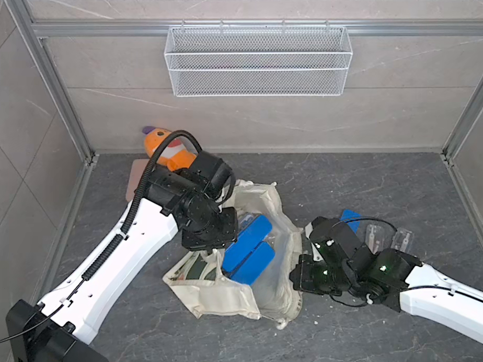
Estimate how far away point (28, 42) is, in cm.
93.7
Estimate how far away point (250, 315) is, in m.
0.725
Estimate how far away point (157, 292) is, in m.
0.932
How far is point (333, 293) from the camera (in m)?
0.725
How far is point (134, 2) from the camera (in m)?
0.898
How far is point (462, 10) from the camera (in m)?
0.918
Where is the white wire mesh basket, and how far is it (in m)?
(198, 68), 0.954 m
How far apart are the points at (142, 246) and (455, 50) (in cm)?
95.6
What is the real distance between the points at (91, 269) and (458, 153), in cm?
119.5
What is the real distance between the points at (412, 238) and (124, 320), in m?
0.759
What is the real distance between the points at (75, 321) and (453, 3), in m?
1.016
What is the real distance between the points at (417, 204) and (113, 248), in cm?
91.3
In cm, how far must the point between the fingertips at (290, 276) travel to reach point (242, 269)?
14.5
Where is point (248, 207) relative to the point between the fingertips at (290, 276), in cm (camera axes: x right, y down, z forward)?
-9.1, -13.3, 18.5
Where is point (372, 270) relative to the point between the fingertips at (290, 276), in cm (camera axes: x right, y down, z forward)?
10.2, -6.3, -22.6
